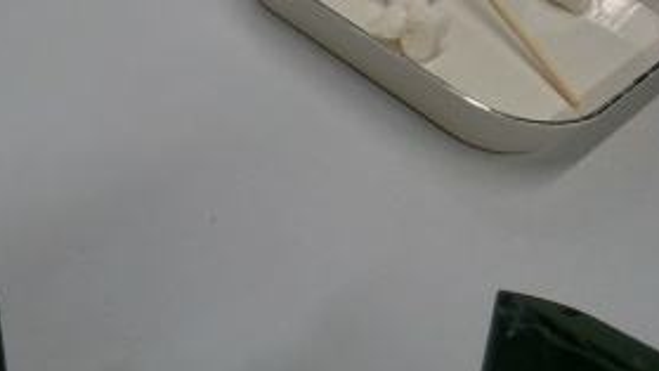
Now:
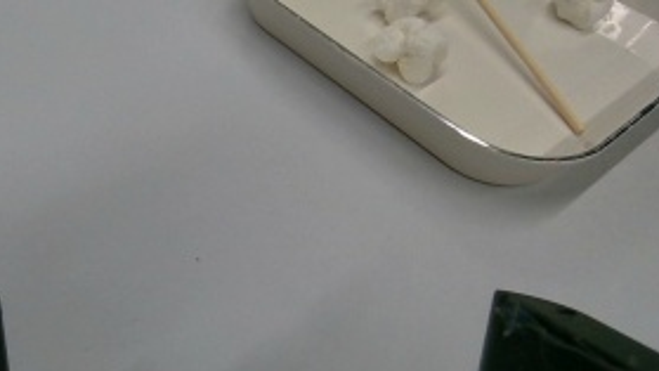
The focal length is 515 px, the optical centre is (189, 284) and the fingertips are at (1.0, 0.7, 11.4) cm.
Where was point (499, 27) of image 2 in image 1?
[496, 8]
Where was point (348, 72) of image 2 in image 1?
[354, 46]
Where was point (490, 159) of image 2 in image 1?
[493, 124]
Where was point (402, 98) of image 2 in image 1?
[407, 67]
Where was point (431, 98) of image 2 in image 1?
[434, 69]
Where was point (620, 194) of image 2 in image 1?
[617, 160]
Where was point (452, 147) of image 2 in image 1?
[456, 115]
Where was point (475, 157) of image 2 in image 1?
[479, 123]
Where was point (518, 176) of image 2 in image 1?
[521, 141]
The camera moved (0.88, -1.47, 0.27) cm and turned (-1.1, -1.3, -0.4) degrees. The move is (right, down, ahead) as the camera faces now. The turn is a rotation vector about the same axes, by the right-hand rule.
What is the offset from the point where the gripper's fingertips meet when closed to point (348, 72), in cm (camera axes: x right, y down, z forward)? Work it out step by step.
In image 1: (354, 46)
Lens distortion: small
Without the rotation = (354, 46) rotated by (1.1, 1.3, 0.4) degrees = (370, 33)
Parallax in y = 33 - 72 = -39 px
Pixels from centre = 33 - 284 = -251 px
Depth = (focal length * move down - pixels from centre * move ahead) / parallax = (515 * (-1.47) - (-251) * 0.27) / (-39) = (-757.05 - (-67.77)) / (-39) = -689.28 / (-39) = 17.7 cm
Right of the camera = (x - centre x) * depth / focal length = (348 - 189) * 17.7 / 515 = 5.5 cm
Down from the camera = (y - centre y) * depth / focal length = (72 - 284) * 17.7 / 515 = -7.3 cm
Offset = (right, down, depth) - fingertips = (5.5, -7.3, 17.7) - (1.0, 0.7, 11.4) = (4.5, -8.0, 6.3) cm
Between the fingers? no
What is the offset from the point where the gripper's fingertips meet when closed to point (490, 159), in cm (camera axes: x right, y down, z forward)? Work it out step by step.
In image 1: (493, 124)
Lens distortion: small
Without the rotation = (493, 124) rotated by (1.1, 1.3, 0.4) degrees = (512, 113)
Parallax in y = 113 - 159 = -46 px
Pixels from centre = 113 - 284 = -171 px
Depth = (focal length * move down - pixels from centre * move ahead) / parallax = (515 * (-1.47) - (-171) * 0.27) / (-46) = (-757.05 - (-46.17)) / (-46) = -710.88 / (-46) = 15.5 cm
Right of the camera = (x - centre x) * depth / focal length = (490 - 189) * 15.5 / 515 = 9.1 cm
Down from the camera = (y - centre y) * depth / focal length = (159 - 284) * 15.5 / 515 = -3.8 cm
Offset = (right, down, depth) - fingertips = (9.1, -3.8, 15.5) - (1.0, 0.7, 11.4) = (8.1, -4.5, 4.1) cm
Between the fingers? no
